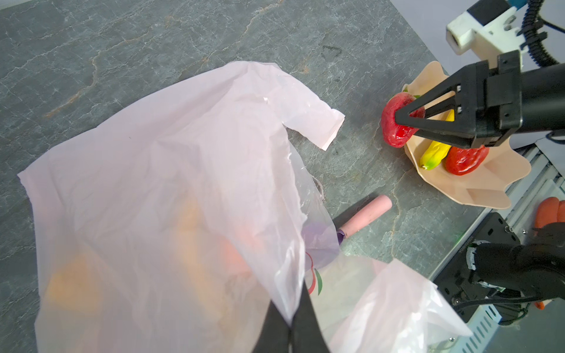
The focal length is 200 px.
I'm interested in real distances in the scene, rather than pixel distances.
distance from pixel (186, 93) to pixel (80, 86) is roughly 149 mm
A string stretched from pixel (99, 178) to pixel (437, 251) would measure 531 mm.
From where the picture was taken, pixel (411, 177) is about 366 mm away.
